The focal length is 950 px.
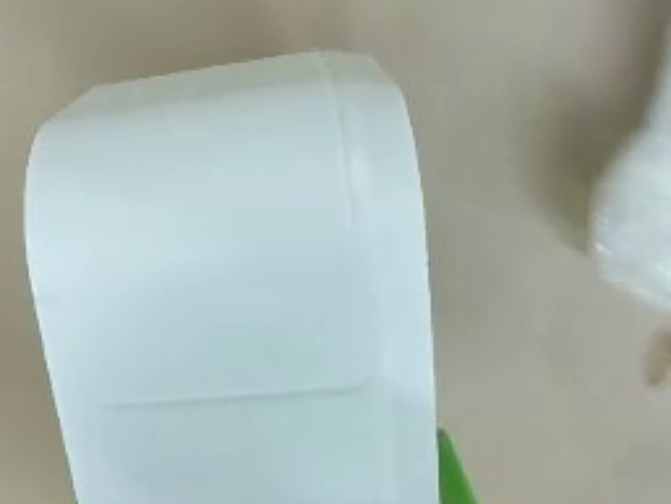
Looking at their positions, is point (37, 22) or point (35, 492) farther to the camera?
point (35, 492)

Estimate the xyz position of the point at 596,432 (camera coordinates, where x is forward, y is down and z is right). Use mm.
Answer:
(247, 49, 71)

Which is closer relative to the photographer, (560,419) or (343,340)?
(343,340)

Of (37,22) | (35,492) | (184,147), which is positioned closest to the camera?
(184,147)

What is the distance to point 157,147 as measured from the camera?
11.5cm

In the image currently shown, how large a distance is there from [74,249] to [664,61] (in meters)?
0.159

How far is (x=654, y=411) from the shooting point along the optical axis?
0.248 meters

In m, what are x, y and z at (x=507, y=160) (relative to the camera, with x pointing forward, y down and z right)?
(0.219, -0.021, 0.041)

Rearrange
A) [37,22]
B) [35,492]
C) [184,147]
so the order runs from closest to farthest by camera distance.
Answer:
[184,147], [37,22], [35,492]

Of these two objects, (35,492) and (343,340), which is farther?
(35,492)

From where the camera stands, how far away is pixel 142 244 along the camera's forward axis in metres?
0.116

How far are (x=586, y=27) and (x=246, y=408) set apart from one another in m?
0.136

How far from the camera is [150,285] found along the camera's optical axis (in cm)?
11.7

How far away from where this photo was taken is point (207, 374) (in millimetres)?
119

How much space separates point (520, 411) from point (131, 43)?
0.134 meters

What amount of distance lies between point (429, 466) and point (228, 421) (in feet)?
0.089

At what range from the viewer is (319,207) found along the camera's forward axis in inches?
4.47

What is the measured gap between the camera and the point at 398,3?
0.203 m

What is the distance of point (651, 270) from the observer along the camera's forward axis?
0.196m

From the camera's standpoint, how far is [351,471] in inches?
4.81

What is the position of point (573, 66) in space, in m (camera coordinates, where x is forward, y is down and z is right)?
(0.214, -0.043, 0.056)
